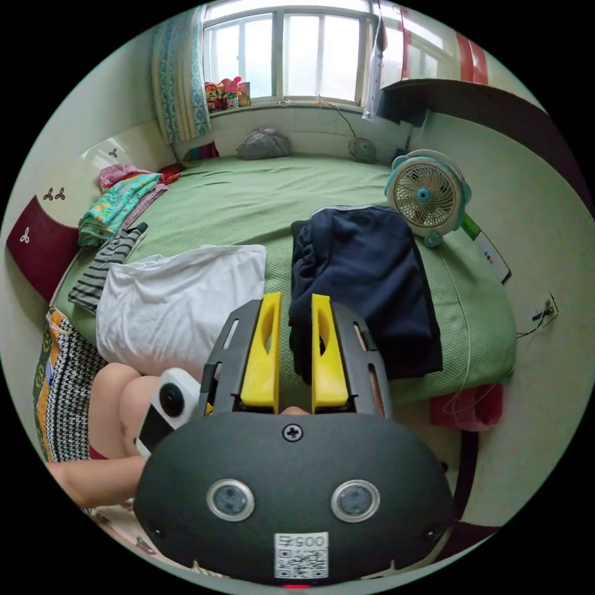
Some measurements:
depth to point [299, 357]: 26 centimeters
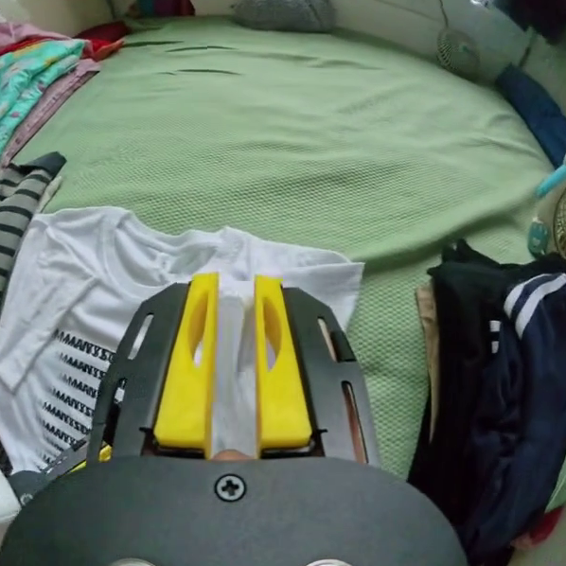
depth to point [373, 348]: 32 centimeters
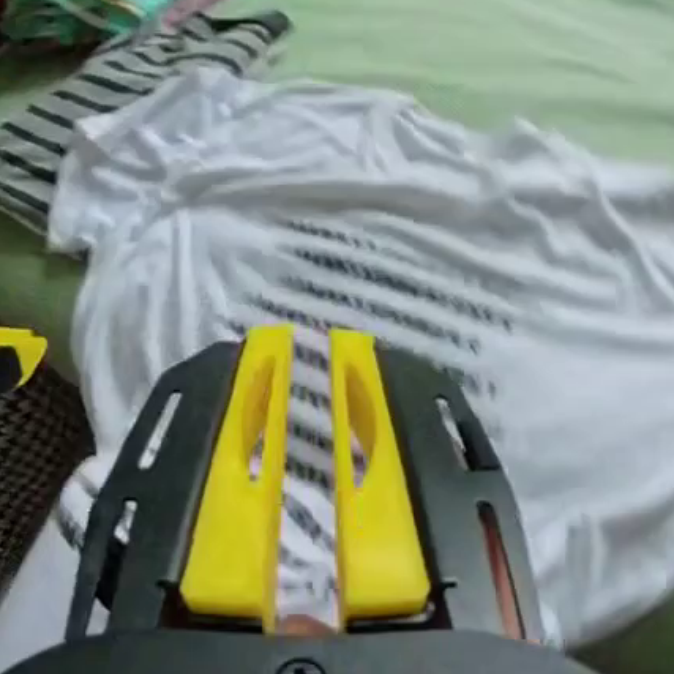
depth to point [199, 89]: 43 centimeters
